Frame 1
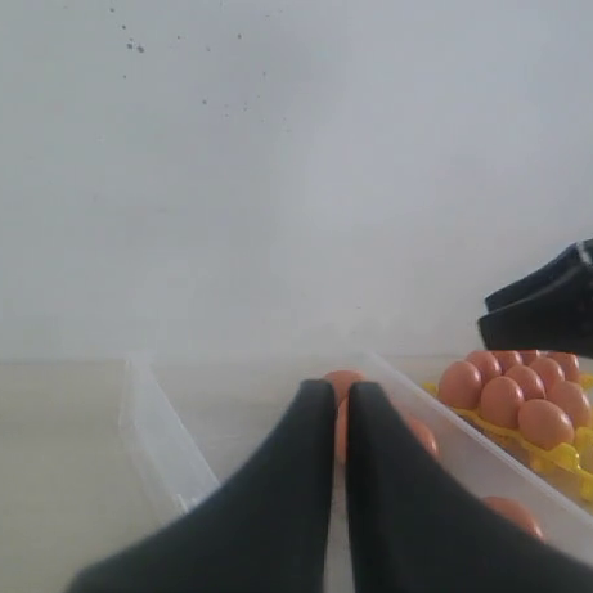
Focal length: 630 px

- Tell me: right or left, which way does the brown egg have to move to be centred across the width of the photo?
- Left
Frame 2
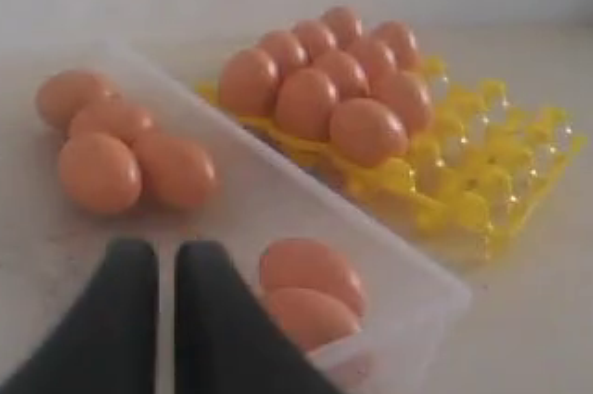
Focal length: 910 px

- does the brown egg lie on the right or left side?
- Left
